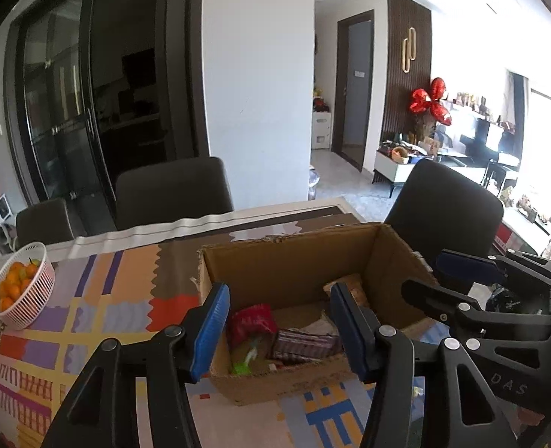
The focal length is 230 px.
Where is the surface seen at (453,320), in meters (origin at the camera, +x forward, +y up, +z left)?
(0.081, -0.047, -0.088)

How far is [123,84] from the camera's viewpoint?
2323 millimetres

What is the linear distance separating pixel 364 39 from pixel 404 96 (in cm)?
110.9

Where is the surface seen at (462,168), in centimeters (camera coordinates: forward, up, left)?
(217.0, 72.9, -239.8)

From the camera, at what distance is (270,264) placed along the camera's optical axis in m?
0.28

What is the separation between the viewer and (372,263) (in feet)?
1.02

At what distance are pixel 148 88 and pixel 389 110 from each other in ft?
10.21

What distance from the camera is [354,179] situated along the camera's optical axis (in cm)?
257.0

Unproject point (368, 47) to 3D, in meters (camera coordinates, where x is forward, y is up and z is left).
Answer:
(2.181, 2.326, -1.196)

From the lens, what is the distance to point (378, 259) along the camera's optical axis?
0.971 ft

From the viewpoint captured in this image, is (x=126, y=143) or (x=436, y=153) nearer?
(x=436, y=153)

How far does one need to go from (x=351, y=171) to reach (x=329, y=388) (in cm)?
284.1

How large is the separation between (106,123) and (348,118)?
3.73 m

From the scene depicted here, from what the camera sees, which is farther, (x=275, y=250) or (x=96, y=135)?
(x=96, y=135)

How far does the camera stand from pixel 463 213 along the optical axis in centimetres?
52.5

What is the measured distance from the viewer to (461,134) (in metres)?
2.49

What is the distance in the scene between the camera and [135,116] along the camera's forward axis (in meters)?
2.65

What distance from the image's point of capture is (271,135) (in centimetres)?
124.9

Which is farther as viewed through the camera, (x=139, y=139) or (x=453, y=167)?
(x=139, y=139)

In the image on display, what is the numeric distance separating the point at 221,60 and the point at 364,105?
2.56 meters

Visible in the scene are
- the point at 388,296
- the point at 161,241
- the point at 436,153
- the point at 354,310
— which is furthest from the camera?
the point at 436,153

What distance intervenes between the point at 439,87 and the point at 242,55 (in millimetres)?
2285

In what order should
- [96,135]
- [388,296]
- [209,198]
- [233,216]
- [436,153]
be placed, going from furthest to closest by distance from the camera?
[436,153] > [96,135] > [209,198] > [233,216] > [388,296]
